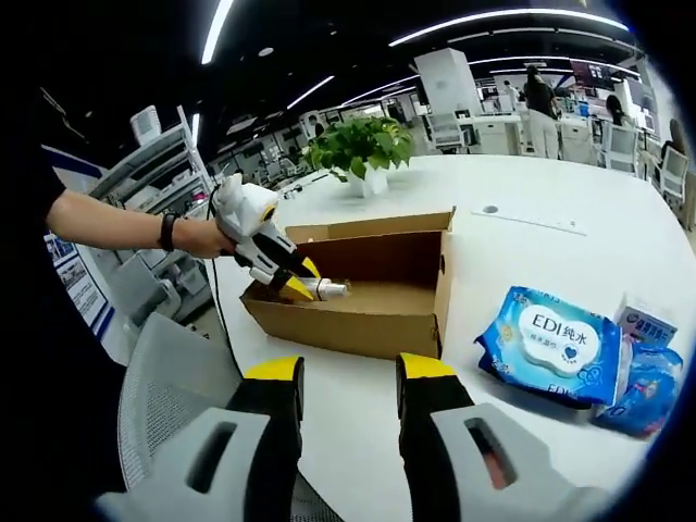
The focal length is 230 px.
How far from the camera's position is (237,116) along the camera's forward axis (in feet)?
13.501

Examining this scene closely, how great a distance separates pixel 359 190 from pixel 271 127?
220.12 inches

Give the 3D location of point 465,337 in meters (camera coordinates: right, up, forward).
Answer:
(0.146, -0.101, 0.248)

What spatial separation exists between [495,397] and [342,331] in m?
0.195

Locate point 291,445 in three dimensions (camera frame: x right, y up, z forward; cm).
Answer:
(-1.7, -5.7, 5.1)

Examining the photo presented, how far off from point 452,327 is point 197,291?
2.687m

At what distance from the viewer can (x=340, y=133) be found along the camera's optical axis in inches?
25.54

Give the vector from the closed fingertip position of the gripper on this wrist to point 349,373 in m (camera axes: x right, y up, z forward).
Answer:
(-0.011, -0.092, 0.137)

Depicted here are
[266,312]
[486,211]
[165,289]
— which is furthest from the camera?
[165,289]

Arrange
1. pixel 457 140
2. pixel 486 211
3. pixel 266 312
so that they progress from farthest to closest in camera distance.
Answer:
pixel 457 140, pixel 486 211, pixel 266 312

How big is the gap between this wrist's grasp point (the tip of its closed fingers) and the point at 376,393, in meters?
0.145

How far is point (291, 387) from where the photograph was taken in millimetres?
75

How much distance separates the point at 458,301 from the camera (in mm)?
300

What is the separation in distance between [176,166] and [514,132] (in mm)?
5125

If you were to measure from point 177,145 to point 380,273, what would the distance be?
2943 mm

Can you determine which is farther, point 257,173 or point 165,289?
point 257,173

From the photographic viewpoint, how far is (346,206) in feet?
2.704

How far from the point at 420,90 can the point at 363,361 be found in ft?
19.695

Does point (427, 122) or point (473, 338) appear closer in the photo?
point (473, 338)

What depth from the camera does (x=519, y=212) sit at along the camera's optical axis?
0.421m

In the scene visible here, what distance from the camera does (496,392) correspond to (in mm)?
174

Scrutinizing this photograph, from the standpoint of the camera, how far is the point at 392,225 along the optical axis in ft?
1.661

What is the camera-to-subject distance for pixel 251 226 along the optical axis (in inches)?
10.57

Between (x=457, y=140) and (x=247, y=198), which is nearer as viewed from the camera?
(x=247, y=198)

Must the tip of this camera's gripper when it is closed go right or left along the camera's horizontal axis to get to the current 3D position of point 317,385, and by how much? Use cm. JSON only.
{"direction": "left", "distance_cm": 5.3}

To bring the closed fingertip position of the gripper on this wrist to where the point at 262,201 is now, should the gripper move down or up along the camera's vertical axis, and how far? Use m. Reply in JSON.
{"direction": "up", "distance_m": 0.124}

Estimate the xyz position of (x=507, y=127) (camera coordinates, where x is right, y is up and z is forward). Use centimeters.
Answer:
(202.3, 165.8, 206.3)
